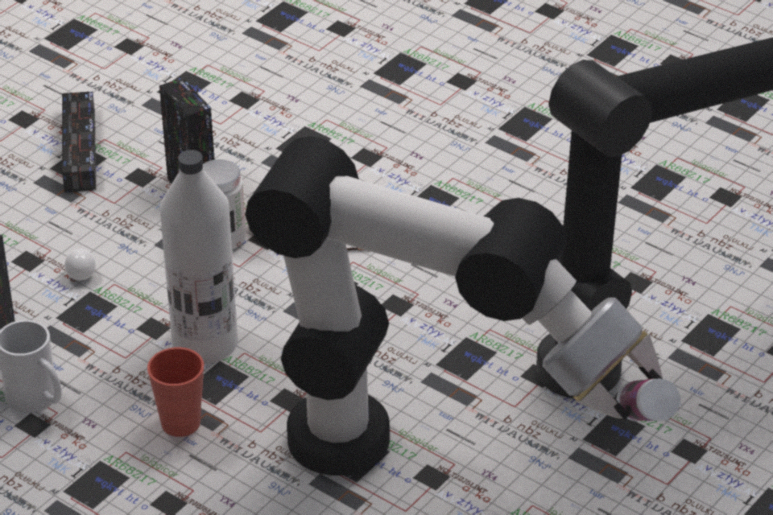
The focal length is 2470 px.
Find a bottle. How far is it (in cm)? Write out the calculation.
Pixel: (649, 399)
Opposite edges: (647, 380), (647, 420)
Apparent span = 420 − 380 = 40 px
Actual span ≈ 4.6 cm
Distance from the camera = focal length × actual span ÷ apparent span = 2470 × 4.6 ÷ 40 = 284.1 cm
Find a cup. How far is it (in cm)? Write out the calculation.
Pixel: (177, 389)
Opposite edges: (175, 348), (175, 436)
Apparent span = 436 − 348 = 88 px
Actual span ≈ 11.4 cm
Distance from the camera = focal length × actual span ÷ apparent span = 2470 × 11.4 ÷ 88 = 320.0 cm
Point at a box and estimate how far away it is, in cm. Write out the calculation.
Pixel: (78, 142)
Opposite edges: (62, 141), (95, 141)
Apparent span = 95 − 62 = 33 px
Actual span ≈ 4.8 cm
Distance from the camera = focal length × actual span ÷ apparent span = 2470 × 4.8 ÷ 33 = 359.3 cm
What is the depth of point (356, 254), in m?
3.424
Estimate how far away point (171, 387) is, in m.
3.082
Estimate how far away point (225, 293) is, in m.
3.199
